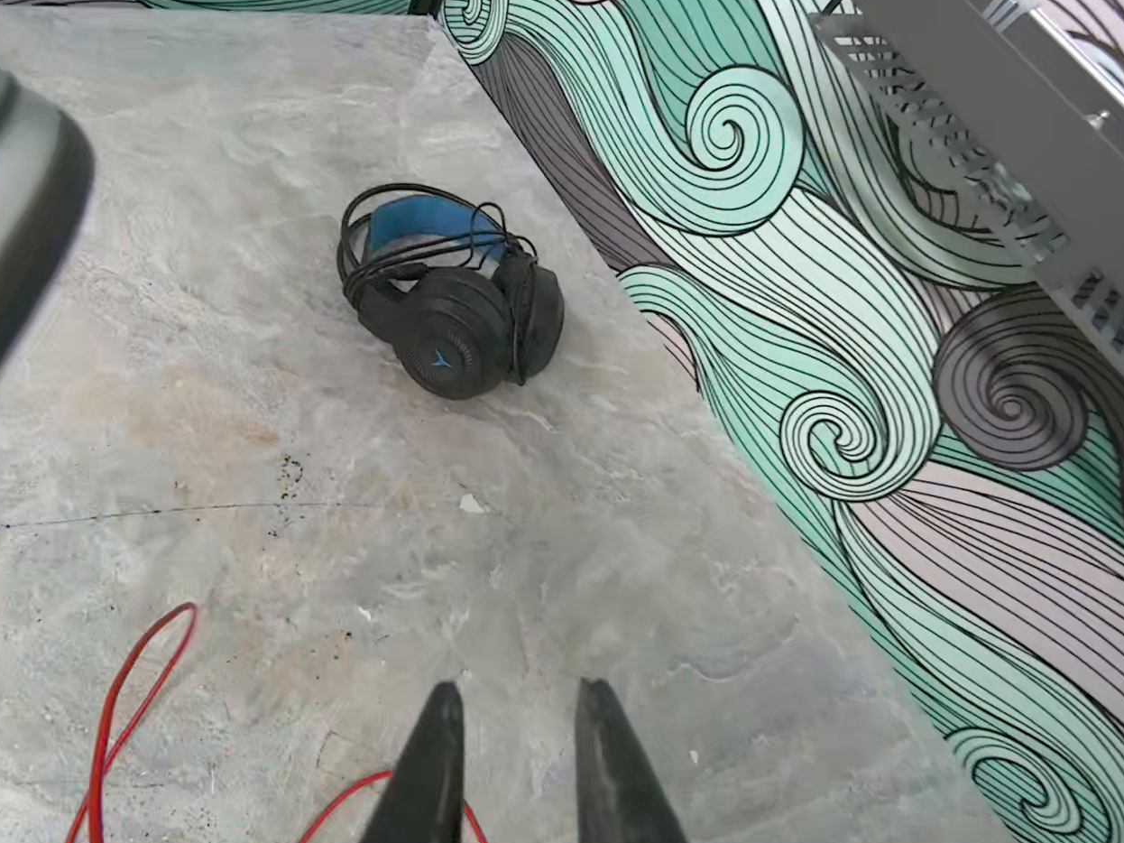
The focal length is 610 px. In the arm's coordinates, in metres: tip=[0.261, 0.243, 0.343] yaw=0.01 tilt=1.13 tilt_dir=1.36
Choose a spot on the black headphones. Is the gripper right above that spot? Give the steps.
Black headphones: at (472, 329)
Spot straight below the gripper: (259, 791)
Error right in the image ≈ 0.082 m
Error up in the image ≈ 0.270 m
Image right, in the arm's axes = (cos(yaw), sin(yaw)) = (cos(0.01), sin(0.01)) = (1.000, 0.010)
Image up, in the arm's axes = (-sin(yaw), cos(yaw)) = (-0.010, 1.000)
Move = error right * image right + error up * image up = 0.082 * (1.000, 0.010) + 0.270 * (-0.010, 1.000) = (0.079, 0.271) m
Goal = tip + move = (0.261, 0.243) + (0.079, 0.271) = (0.340, 0.514) m
Length of the move = sqrt(0.079^2 + 0.271^2) = 0.282 m
Lined up (within 0.02 m)? 0.282 >= 0.02, so no
